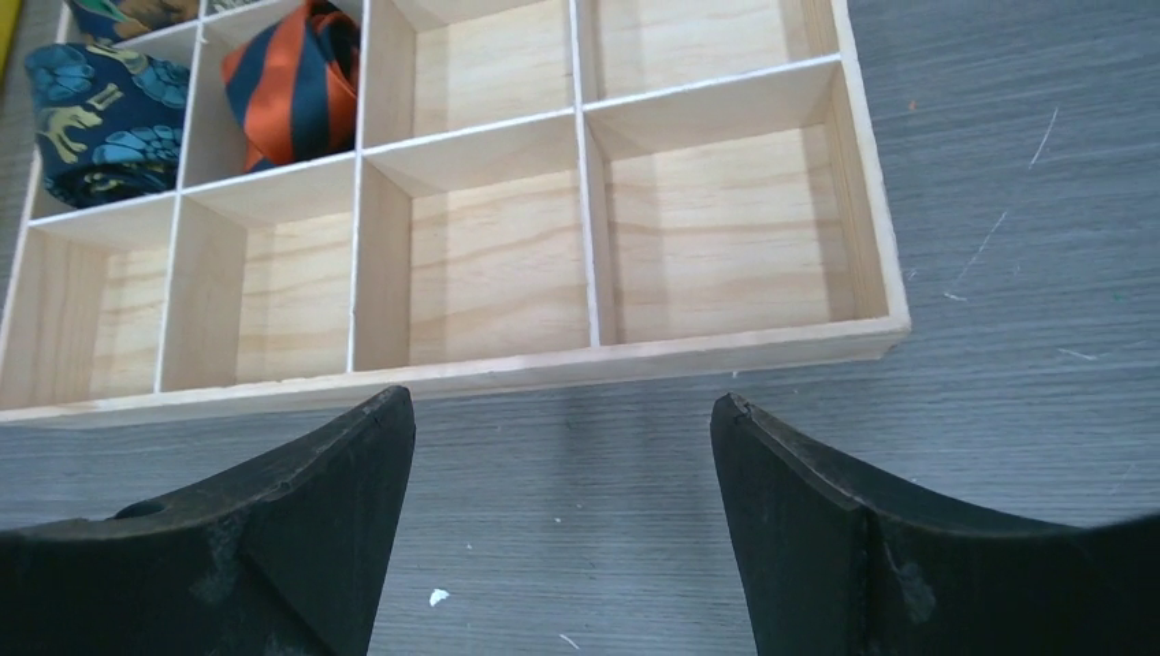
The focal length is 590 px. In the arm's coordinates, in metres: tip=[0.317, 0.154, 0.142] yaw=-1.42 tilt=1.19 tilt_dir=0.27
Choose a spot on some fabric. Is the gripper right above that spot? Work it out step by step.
Fabric: pixel (292, 71)
Spot straight below the gripper: (642, 455)
Offset right in the picture ~ -0.156 m
Offset up in the picture ~ 0.184 m
Picture right, in the arm's axes = (cos(yaw), sin(yaw)) = (cos(-1.42), sin(-1.42)) = (0.150, -0.989)
Picture up, in the arm's axes = (-sin(yaw), cos(yaw)) = (0.989, 0.150)
Move = offset right * picture right + offset up * picture up = -0.156 * (0.150, -0.989) + 0.184 * (0.989, 0.150) = (0.159, 0.182) m
New position = tip + move = (0.317, 0.154) + (0.159, 0.182) = (0.476, 0.336) m
Distance to move = sqrt(0.159**2 + 0.182**2) = 0.242 m
Lined up (within 0.02 m)? 0.242 >= 0.02, so no
